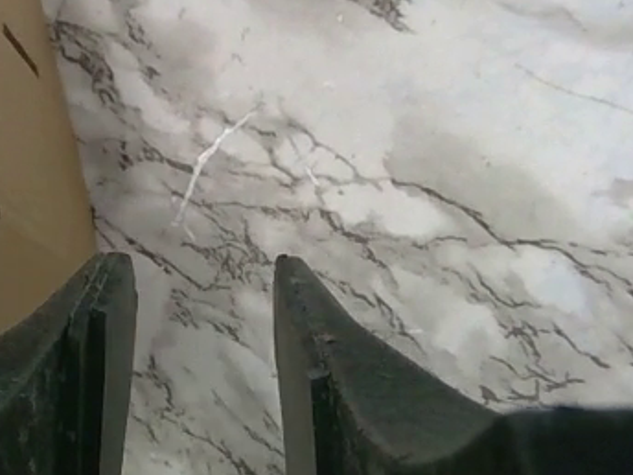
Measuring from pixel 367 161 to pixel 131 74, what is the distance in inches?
3.05

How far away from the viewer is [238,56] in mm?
239

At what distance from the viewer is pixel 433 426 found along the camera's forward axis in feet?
0.244

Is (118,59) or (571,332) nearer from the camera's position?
(571,332)

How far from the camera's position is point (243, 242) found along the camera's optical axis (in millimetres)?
231

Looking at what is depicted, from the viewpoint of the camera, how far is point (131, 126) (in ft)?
0.783

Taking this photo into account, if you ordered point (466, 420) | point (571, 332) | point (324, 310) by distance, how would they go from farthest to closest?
1. point (571, 332)
2. point (324, 310)
3. point (466, 420)

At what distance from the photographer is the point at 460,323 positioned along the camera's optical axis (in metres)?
0.223

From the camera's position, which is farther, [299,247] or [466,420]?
[299,247]

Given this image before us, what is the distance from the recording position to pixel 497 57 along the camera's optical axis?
233 mm

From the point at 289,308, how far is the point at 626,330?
5.19 inches

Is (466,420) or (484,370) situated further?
(484,370)

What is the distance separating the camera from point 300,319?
0.360 feet

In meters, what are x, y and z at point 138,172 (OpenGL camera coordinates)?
(-0.054, 0.020, -0.236)

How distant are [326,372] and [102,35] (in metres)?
0.185

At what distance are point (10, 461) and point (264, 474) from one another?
16.0 cm

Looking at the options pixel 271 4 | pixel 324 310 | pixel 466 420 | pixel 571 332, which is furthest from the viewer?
pixel 271 4

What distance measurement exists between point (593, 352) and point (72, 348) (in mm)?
159

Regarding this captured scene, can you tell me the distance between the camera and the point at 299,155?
0.233 meters

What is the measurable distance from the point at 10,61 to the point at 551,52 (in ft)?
0.489

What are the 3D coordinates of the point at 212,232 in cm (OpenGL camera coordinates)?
(-3.1, 0.1, -23.2)

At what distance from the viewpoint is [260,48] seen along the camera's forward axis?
0.239 metres

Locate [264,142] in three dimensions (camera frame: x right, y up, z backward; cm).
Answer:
(-1.6, 2.8, -23.5)
